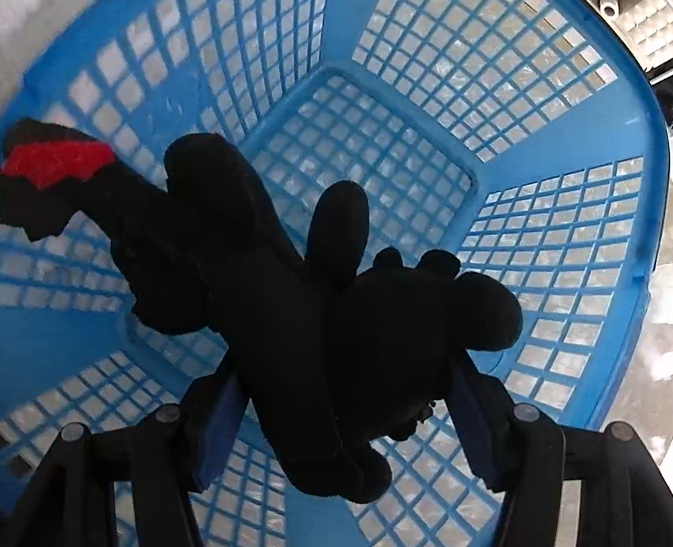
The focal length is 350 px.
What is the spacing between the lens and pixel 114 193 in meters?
0.083

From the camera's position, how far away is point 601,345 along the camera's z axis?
10.4cm

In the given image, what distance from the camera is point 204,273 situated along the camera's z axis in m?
0.091

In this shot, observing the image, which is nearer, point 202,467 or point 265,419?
point 202,467

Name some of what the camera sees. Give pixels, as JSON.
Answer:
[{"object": "black plush toy", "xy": [311, 309]}, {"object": "blue basket", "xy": [625, 103]}]

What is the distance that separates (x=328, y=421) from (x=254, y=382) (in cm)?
2.1

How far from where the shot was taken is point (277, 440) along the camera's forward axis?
3.29 inches

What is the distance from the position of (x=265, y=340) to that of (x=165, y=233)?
4.0 cm

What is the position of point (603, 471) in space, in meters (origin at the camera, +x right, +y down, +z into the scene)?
(0.058, 0.045, 0.051)

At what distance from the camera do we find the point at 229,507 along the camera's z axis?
0.517 feet

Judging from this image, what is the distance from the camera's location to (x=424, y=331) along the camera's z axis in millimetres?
101

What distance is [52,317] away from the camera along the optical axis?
5.65 inches

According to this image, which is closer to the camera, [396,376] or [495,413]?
[495,413]

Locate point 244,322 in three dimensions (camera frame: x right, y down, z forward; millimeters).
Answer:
(-24, 13, 88)

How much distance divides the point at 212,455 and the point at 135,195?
0.233 feet

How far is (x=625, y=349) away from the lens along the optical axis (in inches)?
3.59
